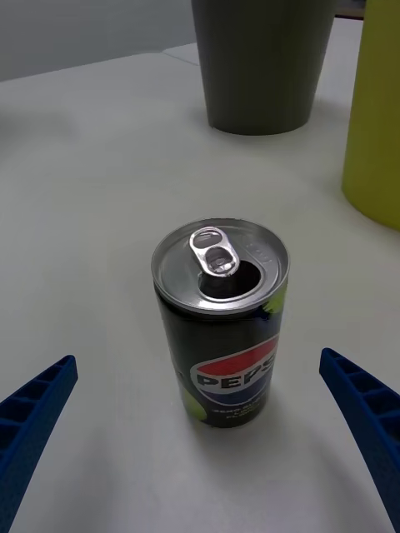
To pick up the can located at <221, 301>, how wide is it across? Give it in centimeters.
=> 4.5 cm
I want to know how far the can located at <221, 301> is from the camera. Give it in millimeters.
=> 111 mm
